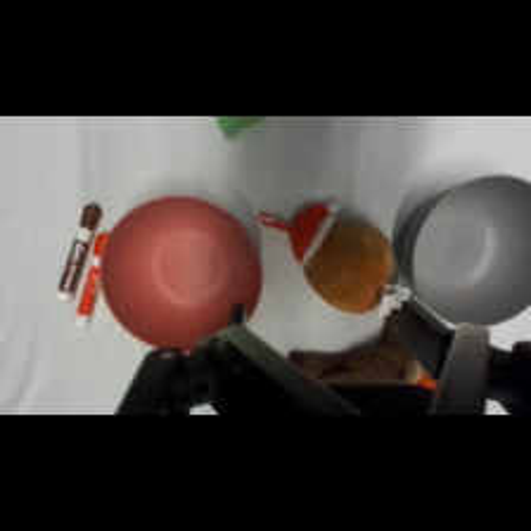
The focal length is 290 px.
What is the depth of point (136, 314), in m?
0.34
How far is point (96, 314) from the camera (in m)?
0.38
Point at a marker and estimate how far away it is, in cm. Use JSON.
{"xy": [84, 318], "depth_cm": 36.2}
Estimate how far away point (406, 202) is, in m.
0.37
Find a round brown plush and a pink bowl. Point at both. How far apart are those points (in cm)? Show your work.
Round brown plush: pixel (352, 269), depth ≈ 30.7 cm
Pink bowl: pixel (174, 269), depth ≈ 36.5 cm
Offset across the image ≈ 20.9 cm
Depth offset = 36.5 - 30.7 = 5.8 cm
Total distance = sqrt(offset across the image^2 + depth offset^2) = sqrt(20.9^2 + 5.8^2) = 21.7 cm
